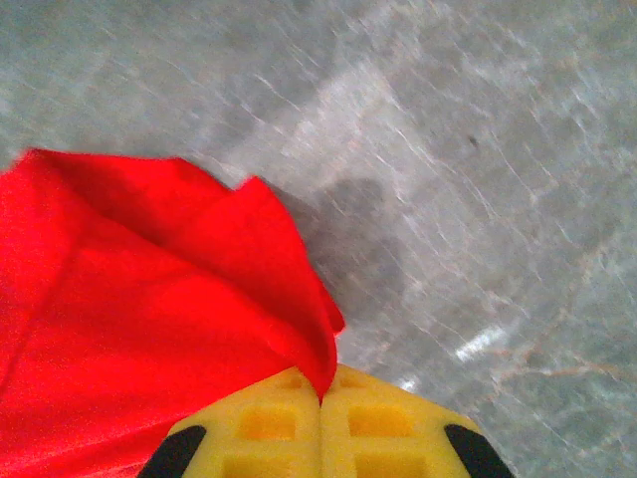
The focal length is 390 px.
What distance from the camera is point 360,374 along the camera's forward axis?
8.4 centimetres

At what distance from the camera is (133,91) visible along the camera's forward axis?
0.189 meters

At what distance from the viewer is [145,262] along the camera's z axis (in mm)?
167

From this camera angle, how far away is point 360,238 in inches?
7.39

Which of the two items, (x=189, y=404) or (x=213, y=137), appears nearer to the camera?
(x=189, y=404)

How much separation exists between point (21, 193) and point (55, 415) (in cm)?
9.5

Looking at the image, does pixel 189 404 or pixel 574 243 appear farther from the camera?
pixel 574 243

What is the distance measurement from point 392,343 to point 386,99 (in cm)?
11.7

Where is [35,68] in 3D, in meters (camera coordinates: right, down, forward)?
(-0.143, -0.083, 0.192)

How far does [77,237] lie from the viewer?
167mm

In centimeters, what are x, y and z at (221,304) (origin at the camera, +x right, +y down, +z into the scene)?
(-4.1, 2.7, 15.6)

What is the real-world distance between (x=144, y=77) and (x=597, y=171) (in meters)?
0.219

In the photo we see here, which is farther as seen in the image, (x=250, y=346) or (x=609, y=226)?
(x=609, y=226)

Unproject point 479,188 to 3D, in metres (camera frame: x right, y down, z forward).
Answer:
(0.073, -0.022, 0.182)

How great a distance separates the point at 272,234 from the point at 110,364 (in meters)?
0.084

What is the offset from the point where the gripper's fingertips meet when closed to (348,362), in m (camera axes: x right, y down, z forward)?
(0.013, 0.028, 0.100)

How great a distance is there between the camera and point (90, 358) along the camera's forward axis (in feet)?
0.518

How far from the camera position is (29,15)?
0.623 feet

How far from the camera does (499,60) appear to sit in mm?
176

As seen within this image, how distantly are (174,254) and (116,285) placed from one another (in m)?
0.026

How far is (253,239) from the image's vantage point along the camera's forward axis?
171 mm

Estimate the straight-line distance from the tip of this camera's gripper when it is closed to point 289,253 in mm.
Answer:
80

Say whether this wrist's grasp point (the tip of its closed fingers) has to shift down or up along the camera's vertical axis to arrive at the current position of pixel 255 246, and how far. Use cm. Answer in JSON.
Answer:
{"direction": "up", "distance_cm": 3.1}

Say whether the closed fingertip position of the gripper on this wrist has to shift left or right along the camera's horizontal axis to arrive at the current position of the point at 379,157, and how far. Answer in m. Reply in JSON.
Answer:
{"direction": "right", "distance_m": 0.027}
